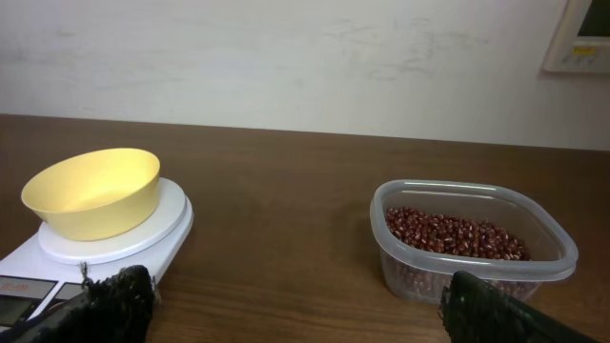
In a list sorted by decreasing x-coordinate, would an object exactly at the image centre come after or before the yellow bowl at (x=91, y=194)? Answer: Before.
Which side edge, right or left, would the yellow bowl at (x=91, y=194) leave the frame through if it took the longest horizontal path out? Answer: Right.
